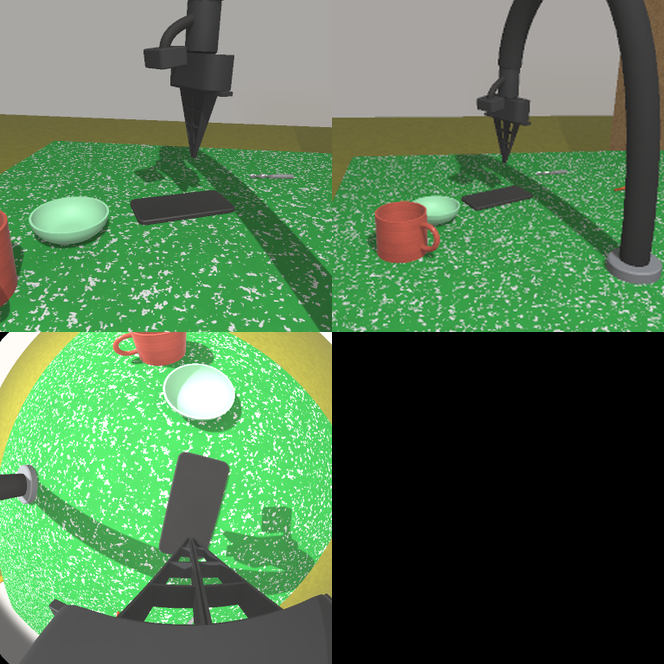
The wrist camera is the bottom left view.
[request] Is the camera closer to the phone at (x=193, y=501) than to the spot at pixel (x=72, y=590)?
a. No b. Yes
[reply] b
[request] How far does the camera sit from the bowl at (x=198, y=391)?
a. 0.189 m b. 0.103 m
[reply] a
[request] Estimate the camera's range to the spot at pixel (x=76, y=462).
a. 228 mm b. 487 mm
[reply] a
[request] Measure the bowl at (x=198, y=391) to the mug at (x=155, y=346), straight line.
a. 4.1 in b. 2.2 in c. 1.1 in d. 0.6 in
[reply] a
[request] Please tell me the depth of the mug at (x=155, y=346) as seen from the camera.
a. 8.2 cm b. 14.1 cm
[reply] b
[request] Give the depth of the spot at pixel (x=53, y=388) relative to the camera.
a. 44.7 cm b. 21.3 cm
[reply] b
